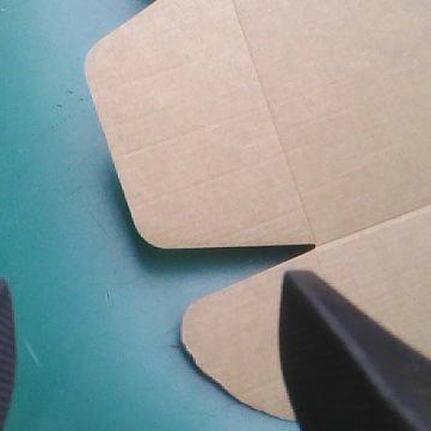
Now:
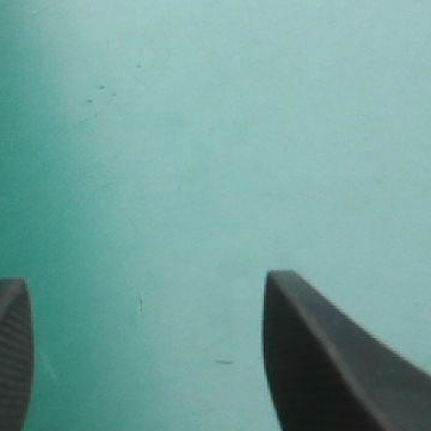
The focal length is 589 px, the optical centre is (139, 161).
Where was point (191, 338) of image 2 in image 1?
[151, 326]
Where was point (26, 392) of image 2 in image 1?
on the gripper
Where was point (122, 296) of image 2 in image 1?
[92, 291]
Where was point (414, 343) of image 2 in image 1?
hidden
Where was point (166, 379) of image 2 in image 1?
[130, 361]
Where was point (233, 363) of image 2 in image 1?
[185, 347]
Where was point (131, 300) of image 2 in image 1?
[100, 294]
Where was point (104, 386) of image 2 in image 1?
[78, 368]
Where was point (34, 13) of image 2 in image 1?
[3, 11]
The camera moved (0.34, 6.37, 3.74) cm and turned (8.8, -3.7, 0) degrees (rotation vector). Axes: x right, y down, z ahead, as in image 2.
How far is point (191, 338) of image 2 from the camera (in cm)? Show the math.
In image 1: (151, 326)
Lens distortion: small
Without the rotation = (151, 326) rotated by (-8.8, 3.7, 0) degrees = (191, 430)
Parallax in y = 430 - 338 = 92 px
Pixels from centre = 430 - 161 = 269 px
Depth = (focal length * move down - pixels from centre * move ahead) / parallax = (589 * 6.37 - 269 * 3.74) / 92 = (3751.93 - 1006.06) / 92 = 2745.87 / 92 = 29.8 cm
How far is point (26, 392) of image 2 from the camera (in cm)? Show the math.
In image 1: it moves with the camera, so can't triangulate
Depth by eye ~ 11.4 cm
